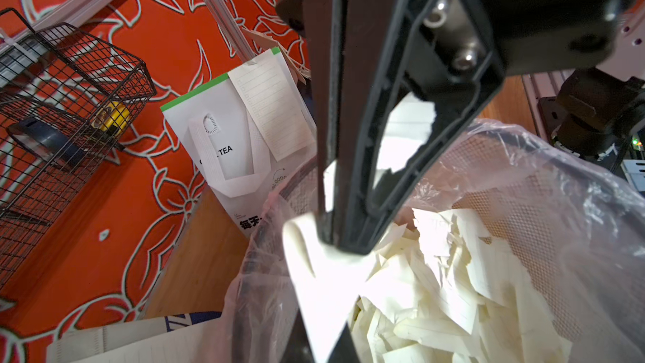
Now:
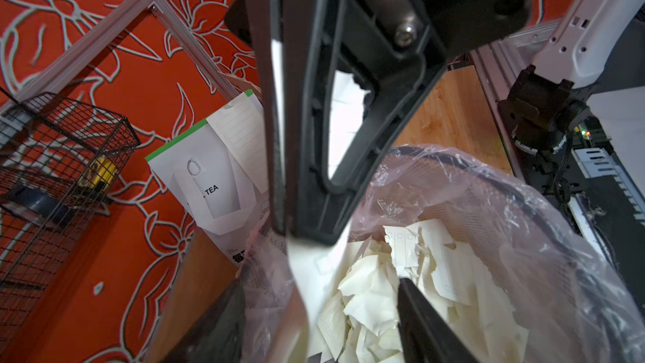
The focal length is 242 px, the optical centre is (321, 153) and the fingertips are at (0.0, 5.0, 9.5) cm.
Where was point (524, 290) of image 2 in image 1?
[586, 298]
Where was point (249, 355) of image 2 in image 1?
[260, 323]
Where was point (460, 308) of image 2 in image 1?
[492, 308]
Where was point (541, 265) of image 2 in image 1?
[626, 271]
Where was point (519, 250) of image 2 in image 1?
[598, 251]
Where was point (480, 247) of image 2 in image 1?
[521, 246]
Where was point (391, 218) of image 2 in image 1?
[424, 201]
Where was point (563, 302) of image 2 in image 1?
out of view
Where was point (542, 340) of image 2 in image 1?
[595, 355]
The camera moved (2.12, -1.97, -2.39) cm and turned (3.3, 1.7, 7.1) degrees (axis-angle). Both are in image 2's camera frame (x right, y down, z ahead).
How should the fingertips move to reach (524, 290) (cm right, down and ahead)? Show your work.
Same point in image 1: (586, 298)
Lens distortion: small
Corrected for the turn = (586, 298) rotated by (-3.3, -1.7, -7.1) degrees = (595, 278)
Parallax in x = 595 - 524 = 71 px
Pixels from centre = 595 - 321 = 274 px
Depth = (focal length * move right - pixels from centre * move ahead) / parallax = (242 * 2.12 - 274 * (-2.39)) / 71 = (513.04 - (-654.86)) / 71 = 1167.9 / 71 = 16.4 cm
Right of the camera ≈ 13.8 cm
Down from the camera ≈ 8.7 cm
From the fingertips = (right, down, depth) - fingertips = (13.8, 8.7, 16.4) - (0.0, 5.0, 9.5) = (13.8, 3.7, 6.9) cm
Between the fingers? no
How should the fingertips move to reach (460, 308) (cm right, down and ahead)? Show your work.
Same point in image 1: (492, 308)
Lens distortion: small
Corrected for the turn = (492, 308) rotated by (-3.3, -1.7, -7.1) degrees = (506, 302)
Parallax in x = 506 - 460 = 46 px
Pixels from centre = 506 - 321 = 185 px
Depth = (focal length * move right - pixels from centre * move ahead) / parallax = (242 * 2.12 - 185 * (-2.39)) / 46 = (513.04 - (-442.15)) / 46 = 955.19 / 46 = 20.8 cm
Right of the camera ≈ 12.0 cm
Down from the camera ≈ 12.5 cm
From the fingertips = (right, down, depth) - fingertips = (12.0, 12.5, 20.8) - (0.0, 5.0, 9.5) = (12.0, 7.5, 11.3) cm
Between the fingers? no
